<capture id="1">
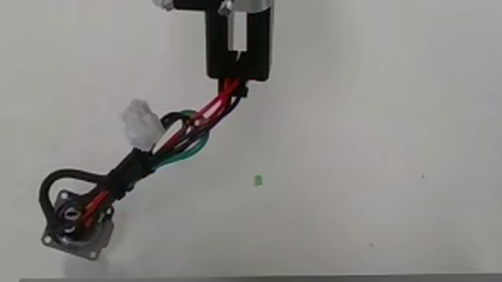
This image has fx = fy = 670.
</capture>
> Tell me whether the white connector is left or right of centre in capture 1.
Left
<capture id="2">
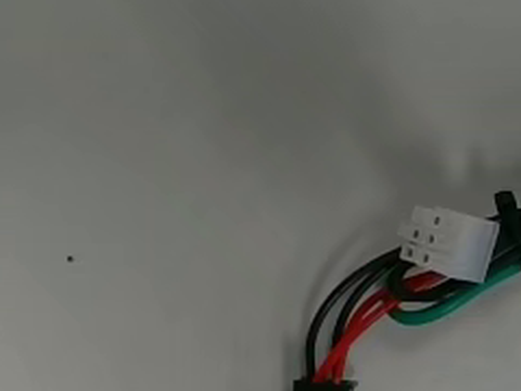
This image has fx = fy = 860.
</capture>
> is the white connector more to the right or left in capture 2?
Right
